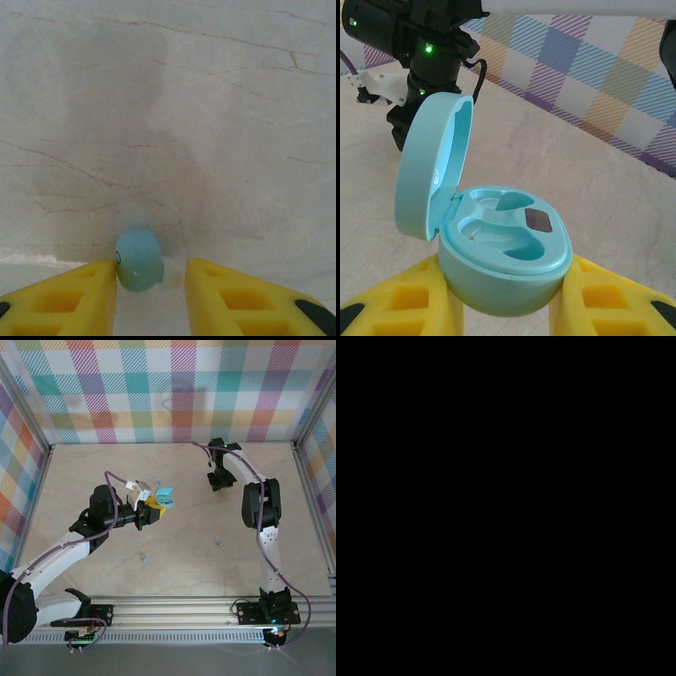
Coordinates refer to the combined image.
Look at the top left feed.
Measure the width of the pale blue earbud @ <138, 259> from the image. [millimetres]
15 millimetres.
